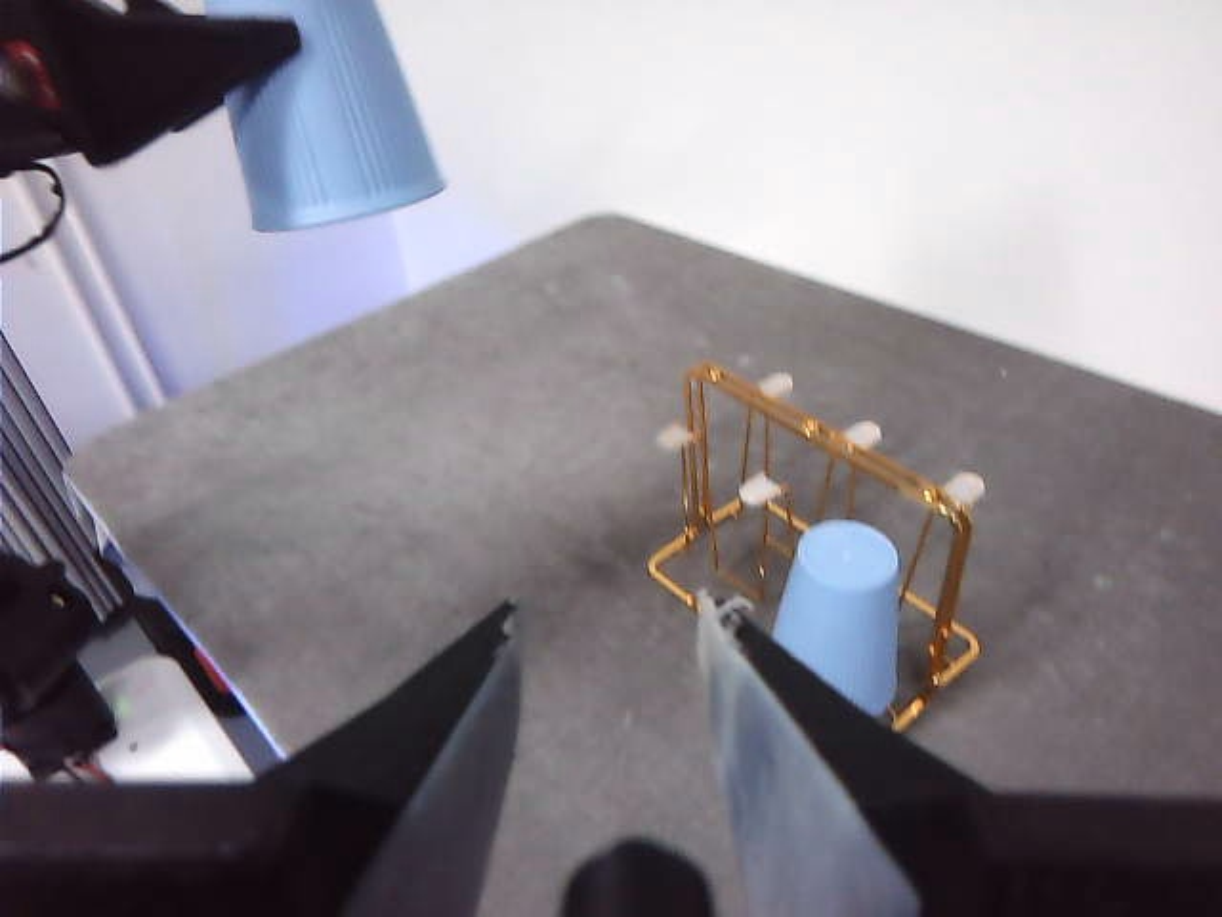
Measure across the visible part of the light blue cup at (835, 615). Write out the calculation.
True size ≈ 6.7 cm
Edges: (778, 615), (896, 617)
Apparent size = sqrt((896 - 778)^2 + (617 - 615)^2) = 118 px
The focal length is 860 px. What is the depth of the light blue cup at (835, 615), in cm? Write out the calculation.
Distance = focal length * true size / apparent size = 860 * 6.7 / 118 = 48.8 cm
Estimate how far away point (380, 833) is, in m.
0.07
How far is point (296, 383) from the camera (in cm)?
92.4
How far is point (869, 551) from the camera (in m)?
0.49
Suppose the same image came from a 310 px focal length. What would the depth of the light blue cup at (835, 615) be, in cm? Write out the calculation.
Distance = focal length * true size / apparent size = 310 * 6.7 / 118 = 17.6 cm
